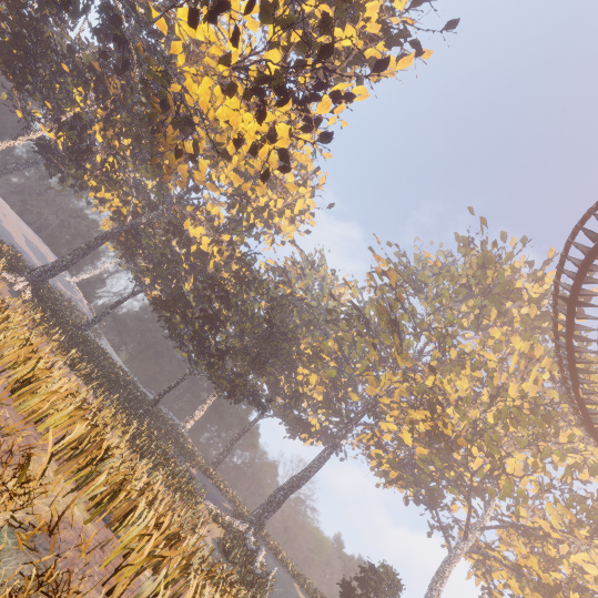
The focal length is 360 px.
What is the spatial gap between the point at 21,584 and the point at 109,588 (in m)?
1.46

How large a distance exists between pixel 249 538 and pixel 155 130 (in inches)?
1199

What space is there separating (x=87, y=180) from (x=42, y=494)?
3994 centimetres

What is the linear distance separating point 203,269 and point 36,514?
39222 mm

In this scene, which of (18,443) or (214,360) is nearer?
(18,443)

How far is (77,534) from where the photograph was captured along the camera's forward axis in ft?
19.7

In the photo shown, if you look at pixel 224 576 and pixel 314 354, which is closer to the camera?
pixel 224 576

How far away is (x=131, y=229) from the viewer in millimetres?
38549

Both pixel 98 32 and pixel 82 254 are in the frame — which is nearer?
pixel 98 32

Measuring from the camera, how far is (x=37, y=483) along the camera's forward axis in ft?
20.6

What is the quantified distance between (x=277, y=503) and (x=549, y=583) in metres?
20.2

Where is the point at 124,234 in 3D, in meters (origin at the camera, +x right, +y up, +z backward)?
(-19.06, 6.94, -38.16)

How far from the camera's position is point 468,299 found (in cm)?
3667

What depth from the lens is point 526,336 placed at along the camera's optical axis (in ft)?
108

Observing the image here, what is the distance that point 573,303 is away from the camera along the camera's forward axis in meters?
18.0

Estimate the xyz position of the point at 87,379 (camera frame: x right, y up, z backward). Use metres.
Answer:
(-16.39, -6.28, -26.58)

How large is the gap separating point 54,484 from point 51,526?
3.30 ft

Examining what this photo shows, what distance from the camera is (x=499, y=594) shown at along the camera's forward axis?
97.4 feet

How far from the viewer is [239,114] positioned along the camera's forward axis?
57.0 ft

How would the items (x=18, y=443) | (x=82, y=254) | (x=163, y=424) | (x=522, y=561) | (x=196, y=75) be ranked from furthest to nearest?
(x=163, y=424) → (x=82, y=254) → (x=522, y=561) → (x=196, y=75) → (x=18, y=443)

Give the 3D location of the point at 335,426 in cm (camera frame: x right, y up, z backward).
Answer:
(438, -1571, -4327)

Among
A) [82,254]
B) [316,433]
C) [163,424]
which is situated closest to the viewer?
[82,254]

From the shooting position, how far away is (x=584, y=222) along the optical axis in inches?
612
